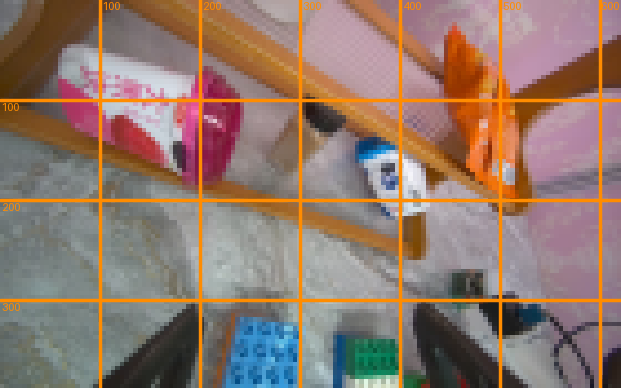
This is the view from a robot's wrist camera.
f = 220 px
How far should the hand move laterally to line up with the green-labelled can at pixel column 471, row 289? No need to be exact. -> 0.26 metres right.
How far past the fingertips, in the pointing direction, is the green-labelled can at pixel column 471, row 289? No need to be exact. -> 0.18 metres.
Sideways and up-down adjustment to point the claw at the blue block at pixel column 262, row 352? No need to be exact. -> 0.04 metres left and 0.12 metres down.
